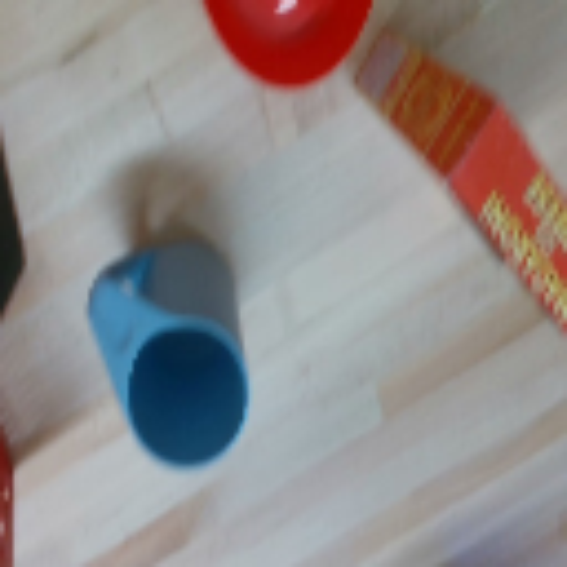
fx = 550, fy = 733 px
Query: Depth to the orange box at (476, 161), please. No need to be exact.
Result: The range from the camera to the orange box at (476, 161) is 27 cm.
Query: Depth to the blue cup at (179, 369), please. No need to be exact.
Result: The range from the camera to the blue cup at (179, 369) is 41 cm.
Query: Depth to the red bowl at (290, 28), please. No need to be exact.
Result: The range from the camera to the red bowl at (290, 28) is 37 cm.
Query: Depth to the spot at pixel (387, 205), please. No need to be exact.
Result: The range from the camera to the spot at pixel (387, 205) is 44 cm.
Query: Depth to the spot at pixel (223, 330), please. No need to be exact.
Result: The range from the camera to the spot at pixel (223, 330) is 33 cm.
Query: Depth to the spot at pixel (316, 95), please. No need to be exact.
Result: The range from the camera to the spot at pixel (316, 95) is 40 cm.
Query: Checking: how far is the orange box at (476, 161) from the red bowl at (290, 28)? No need to be exact.
Result: The vector from the orange box at (476, 161) to the red bowl at (290, 28) has a length of 16 cm.
